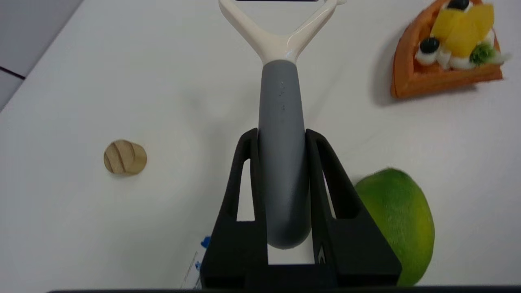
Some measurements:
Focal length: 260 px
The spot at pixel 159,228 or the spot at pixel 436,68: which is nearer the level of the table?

The spot at pixel 159,228

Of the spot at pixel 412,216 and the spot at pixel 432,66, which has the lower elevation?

The spot at pixel 432,66

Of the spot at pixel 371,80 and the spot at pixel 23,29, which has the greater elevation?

The spot at pixel 23,29

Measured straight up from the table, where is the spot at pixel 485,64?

4.0 centimetres

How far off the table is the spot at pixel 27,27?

2.6 centimetres

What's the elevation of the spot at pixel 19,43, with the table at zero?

2.3 centimetres

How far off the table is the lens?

24.2 centimetres

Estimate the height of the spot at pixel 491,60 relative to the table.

4.1 centimetres

